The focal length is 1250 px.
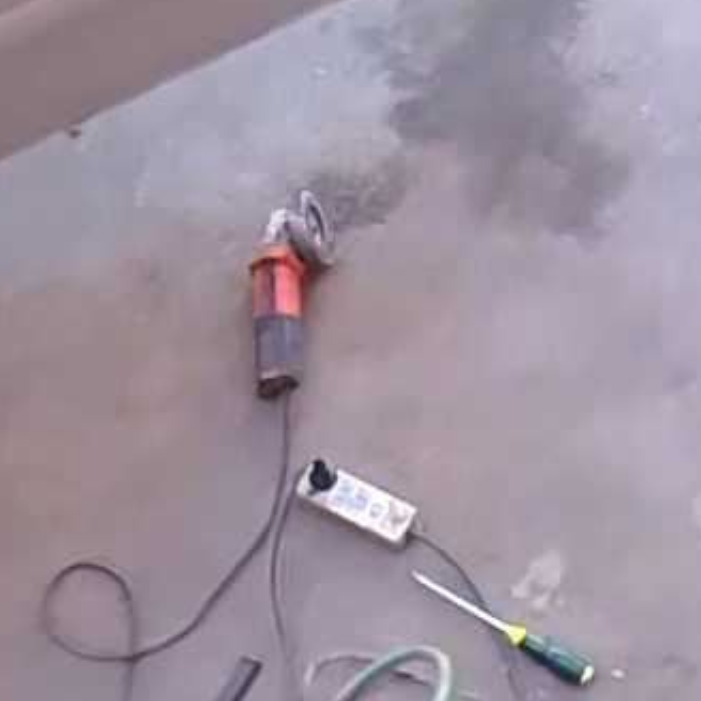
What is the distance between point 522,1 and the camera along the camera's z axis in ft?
6.776

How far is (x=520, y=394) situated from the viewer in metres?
1.638

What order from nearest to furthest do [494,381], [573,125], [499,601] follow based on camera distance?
[499,601], [494,381], [573,125]

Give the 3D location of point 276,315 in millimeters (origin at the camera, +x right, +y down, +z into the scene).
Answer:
(-98, -47, 1702)

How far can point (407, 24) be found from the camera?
2091 millimetres

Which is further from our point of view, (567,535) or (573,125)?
(573,125)

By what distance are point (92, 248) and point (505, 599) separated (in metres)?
0.753

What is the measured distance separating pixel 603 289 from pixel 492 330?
171mm

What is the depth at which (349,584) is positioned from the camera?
1509 millimetres

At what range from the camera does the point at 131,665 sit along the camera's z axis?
1.494m

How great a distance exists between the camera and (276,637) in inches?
58.45

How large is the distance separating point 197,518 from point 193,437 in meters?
0.114

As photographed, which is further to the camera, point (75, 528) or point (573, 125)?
point (573, 125)

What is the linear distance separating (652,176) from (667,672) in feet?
2.483

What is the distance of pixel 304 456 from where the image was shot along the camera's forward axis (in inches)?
63.05

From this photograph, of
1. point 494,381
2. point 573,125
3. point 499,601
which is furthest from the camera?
point 573,125

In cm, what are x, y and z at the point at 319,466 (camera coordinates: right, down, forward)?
(-3.7, 14.2, 153.4)

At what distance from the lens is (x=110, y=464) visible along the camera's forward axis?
161.2 centimetres

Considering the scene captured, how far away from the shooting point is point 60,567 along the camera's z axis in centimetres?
156.1

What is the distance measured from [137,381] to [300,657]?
0.442 meters

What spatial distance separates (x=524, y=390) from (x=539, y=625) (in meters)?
0.327

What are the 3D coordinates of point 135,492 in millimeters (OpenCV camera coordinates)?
(-266, 177, 1587)

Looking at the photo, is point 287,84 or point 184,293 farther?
point 287,84
